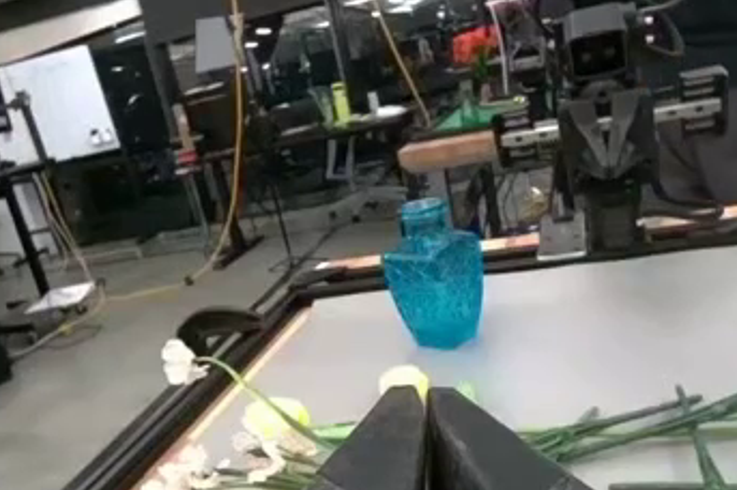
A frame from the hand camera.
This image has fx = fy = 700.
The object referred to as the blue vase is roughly 5.1 in long.
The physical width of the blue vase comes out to 3.4 in.
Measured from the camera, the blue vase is 23.5 in away.
